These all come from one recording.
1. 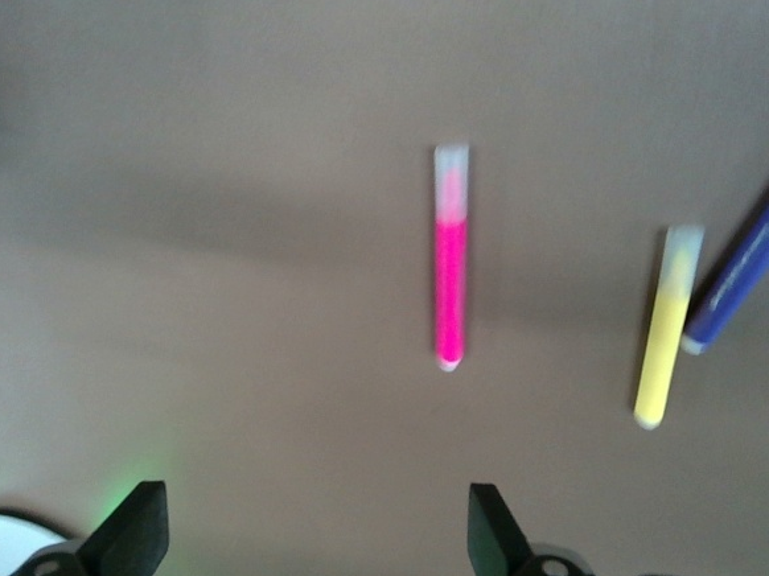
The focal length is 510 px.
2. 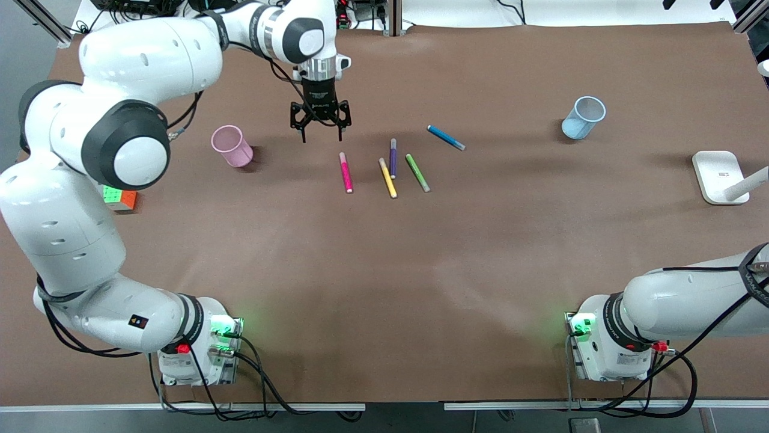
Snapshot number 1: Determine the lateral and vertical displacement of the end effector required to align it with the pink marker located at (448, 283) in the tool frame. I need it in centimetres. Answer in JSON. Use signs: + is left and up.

{"left_cm": -6.3, "up_cm": 7.3}

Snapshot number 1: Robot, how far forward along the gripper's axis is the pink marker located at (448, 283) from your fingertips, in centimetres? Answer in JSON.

{"answer_cm": 11.9}

